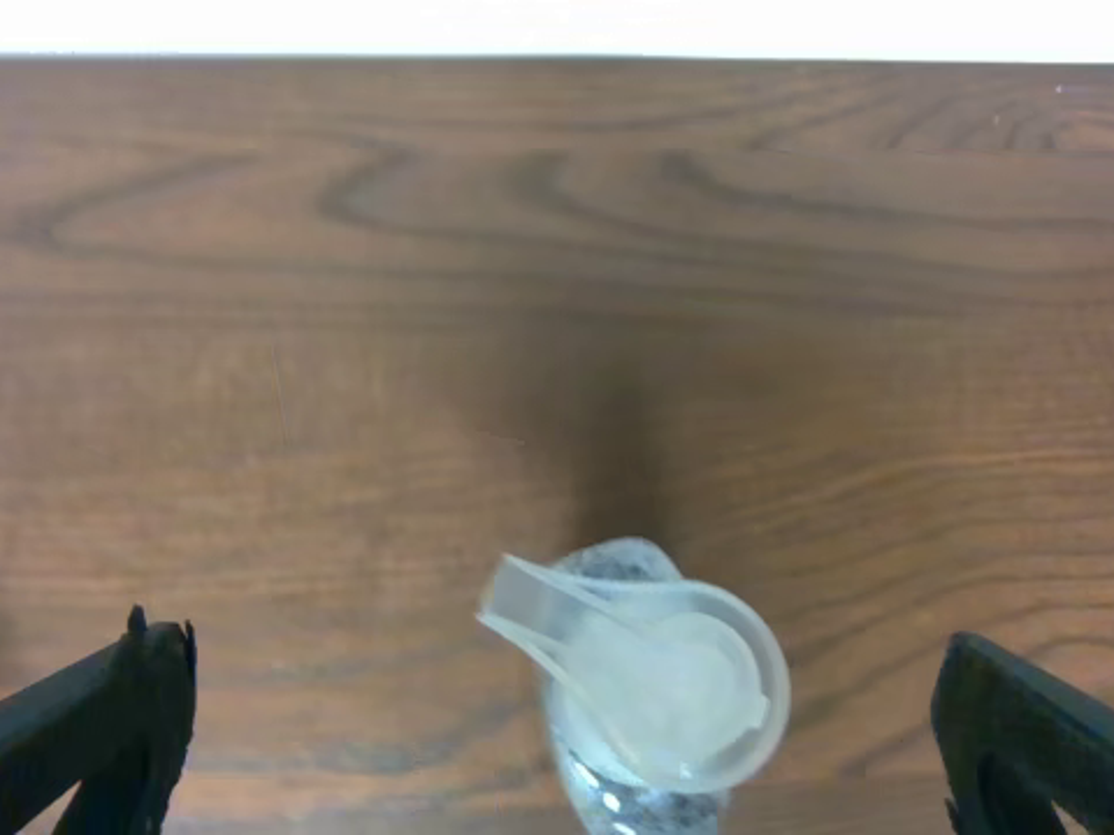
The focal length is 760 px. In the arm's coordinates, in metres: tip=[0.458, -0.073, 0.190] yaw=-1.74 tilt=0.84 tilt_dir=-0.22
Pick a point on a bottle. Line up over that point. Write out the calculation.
Bottle: at (653, 650)
Going straight down, the gripper lands at: (548, 704)
Error right in the image ~ 0.018 m
Error up in the image ~ 0.008 m
Image right, in the arm's axes = (cos(yaw), sin(yaw)) = (cos(-1.74), sin(-1.74)) = (-0.168, -0.986)
Image up, in the arm's axes = (-sin(yaw), cos(yaw)) = (0.986, -0.168)
Move = error right * image right + error up * image up = 0.018 * (-0.168, -0.986) + 0.008 * (0.986, -0.168) = (0.005, -0.019) m
Target = tip + move = (0.458, -0.073) + (0.005, -0.019) = (0.463, -0.092) m
Distance to move = sqrt(0.005**2 + (-0.019)**2) = 0.01965 m
Lined up before the move (within 0.02 m)? 0.01965 < 0.02, so yes
